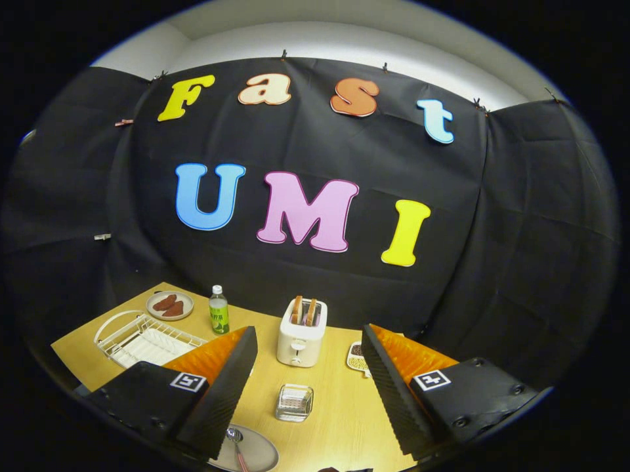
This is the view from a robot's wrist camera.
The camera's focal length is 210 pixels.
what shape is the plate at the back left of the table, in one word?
round
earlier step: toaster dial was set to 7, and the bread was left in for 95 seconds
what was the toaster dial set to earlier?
it was set to 7
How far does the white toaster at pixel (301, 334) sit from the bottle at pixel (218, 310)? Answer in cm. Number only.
26.1
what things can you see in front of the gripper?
there's a toaster with bread in it, a bottle with a green label, a white rack, some plates and dishes, and big colorful letters on a black cloth.
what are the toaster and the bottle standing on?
a light wooden table
